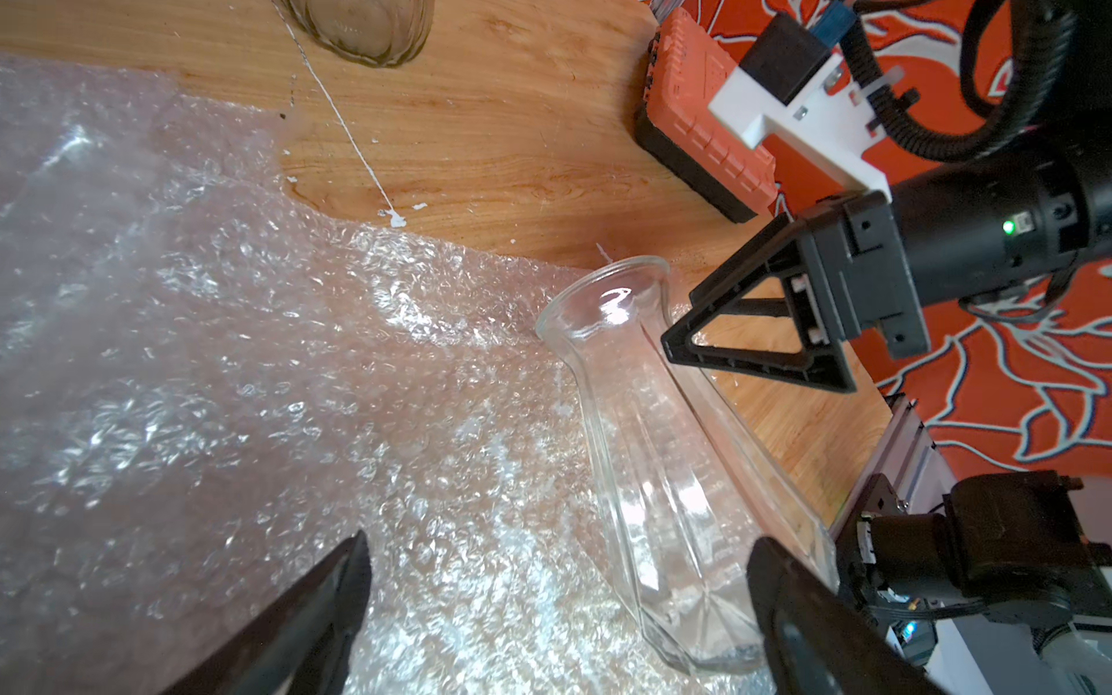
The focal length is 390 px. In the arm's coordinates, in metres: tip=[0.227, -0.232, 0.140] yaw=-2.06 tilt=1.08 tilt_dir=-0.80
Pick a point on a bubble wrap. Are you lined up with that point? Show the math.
Bubble wrap: at (275, 377)
Where the gripper would land if lowered straight down: (434, 567)
Error right in the picture ≈ -0.085 m
Error up in the picture ≈ 0.070 m
Picture right, in the arm's axes = (cos(yaw), sin(yaw)) = (cos(-2.06), sin(-2.06)) = (-0.470, -0.883)
Picture up, in the arm's axes = (-sin(yaw), cos(yaw)) = (0.883, -0.470)
Move = error right · picture right + error up · picture up = -0.085 · (-0.470, -0.883) + 0.070 · (0.883, -0.470) = (0.102, 0.042) m
Target = tip + move = (0.227, -0.232) + (0.102, 0.042) = (0.329, -0.190) m
Distance to move = √(0.102² + 0.042²) = 0.110 m
Lined up (within 0.02 m)? 0.110 ≥ 0.02, so no
